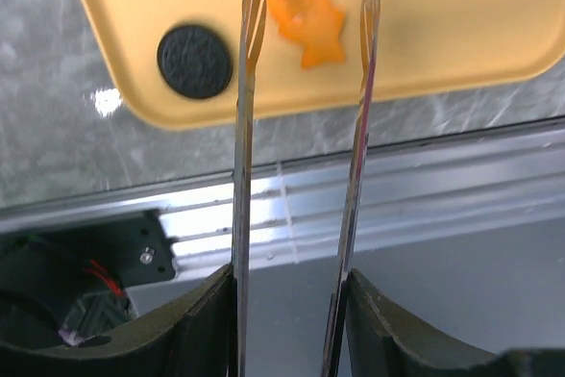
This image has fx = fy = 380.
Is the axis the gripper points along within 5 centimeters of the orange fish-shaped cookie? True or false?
true

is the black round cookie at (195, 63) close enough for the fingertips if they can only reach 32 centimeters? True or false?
true

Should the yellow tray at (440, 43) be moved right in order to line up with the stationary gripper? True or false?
false

